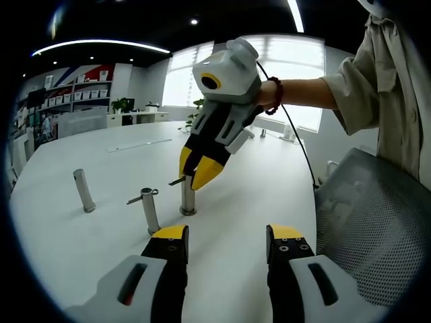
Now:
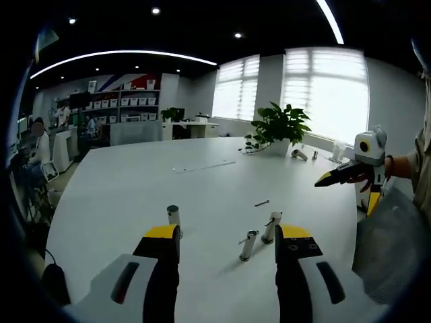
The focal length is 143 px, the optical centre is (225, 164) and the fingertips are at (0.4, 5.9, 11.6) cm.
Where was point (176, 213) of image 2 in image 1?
[81, 177]
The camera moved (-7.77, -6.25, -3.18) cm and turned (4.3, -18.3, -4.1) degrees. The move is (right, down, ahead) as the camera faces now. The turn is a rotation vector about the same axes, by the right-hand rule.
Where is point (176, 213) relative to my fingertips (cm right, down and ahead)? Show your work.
Match in image 1: (81, 177)
Lens distortion: too large to triangulate
Estimated depth ≈ 20.7 cm
Right of the camera ≈ -7.8 cm
Down from the camera ≈ 7.9 cm
From the fingertips = (right, down, depth) - fingertips = (-7.8, 7.9, 20.7) - (0.4, 5.9, 11.6) = (-8.2, 2.0, 9.1) cm
If I closed now, would that point be between the fingertips? no
